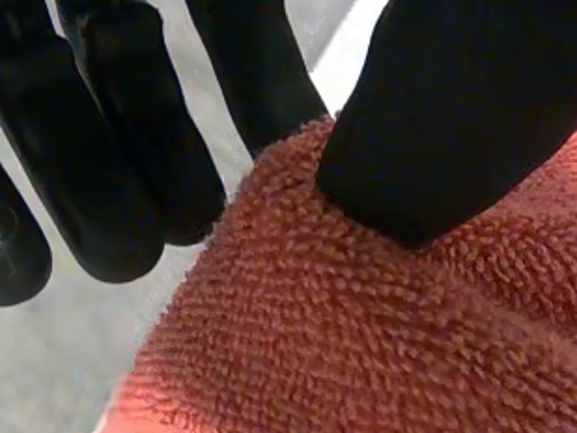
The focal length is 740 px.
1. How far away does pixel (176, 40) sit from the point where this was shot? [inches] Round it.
25 in
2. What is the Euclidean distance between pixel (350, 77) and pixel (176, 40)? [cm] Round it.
15 cm
